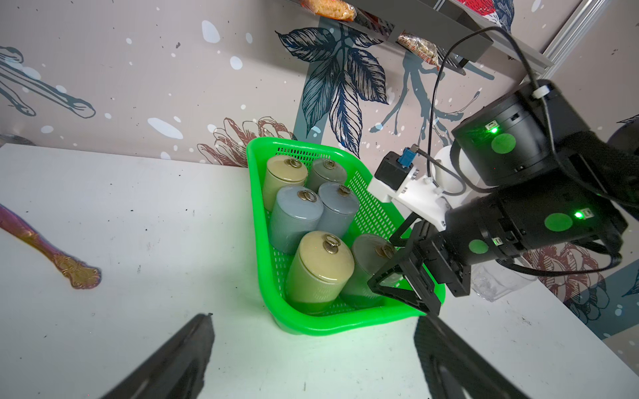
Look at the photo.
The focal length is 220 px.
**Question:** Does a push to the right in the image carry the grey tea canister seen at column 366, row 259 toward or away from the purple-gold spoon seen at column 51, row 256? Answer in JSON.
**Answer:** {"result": "away from"}

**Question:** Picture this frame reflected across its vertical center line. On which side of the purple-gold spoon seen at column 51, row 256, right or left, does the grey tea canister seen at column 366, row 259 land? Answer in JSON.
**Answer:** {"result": "left"}

